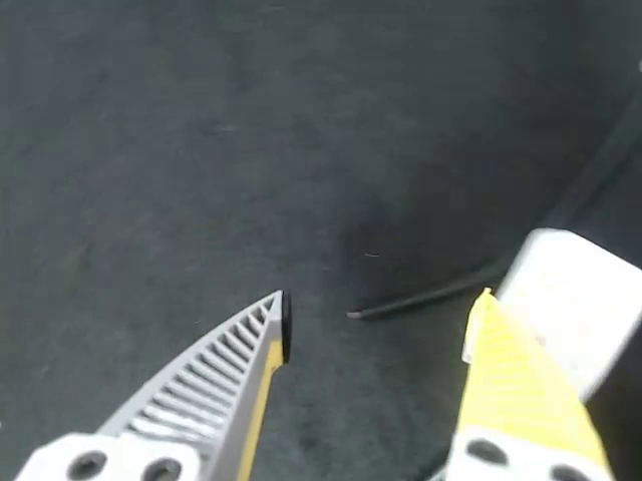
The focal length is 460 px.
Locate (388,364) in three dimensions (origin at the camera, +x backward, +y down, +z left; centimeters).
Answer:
(-16.1, 4.6, -2.8)

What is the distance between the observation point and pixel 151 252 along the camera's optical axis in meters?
0.181

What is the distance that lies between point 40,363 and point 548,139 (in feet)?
0.693

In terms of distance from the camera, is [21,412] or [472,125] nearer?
[472,125]

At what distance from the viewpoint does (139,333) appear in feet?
0.587

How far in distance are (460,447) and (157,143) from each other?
157mm

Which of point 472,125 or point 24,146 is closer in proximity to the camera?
point 472,125

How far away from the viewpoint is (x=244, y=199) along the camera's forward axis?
176 mm

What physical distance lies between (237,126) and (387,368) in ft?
0.351

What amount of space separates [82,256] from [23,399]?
6.3cm

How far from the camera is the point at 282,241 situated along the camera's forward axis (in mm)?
172

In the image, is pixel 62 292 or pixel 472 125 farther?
pixel 62 292

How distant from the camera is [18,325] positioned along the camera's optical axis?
0.620ft

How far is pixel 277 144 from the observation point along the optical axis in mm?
175

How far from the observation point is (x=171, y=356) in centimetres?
17.6

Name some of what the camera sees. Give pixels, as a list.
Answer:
- white socket block (572, 301)

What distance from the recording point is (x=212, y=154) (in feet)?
0.589

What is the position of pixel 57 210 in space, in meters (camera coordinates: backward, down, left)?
(-0.190, -0.010, 0.104)
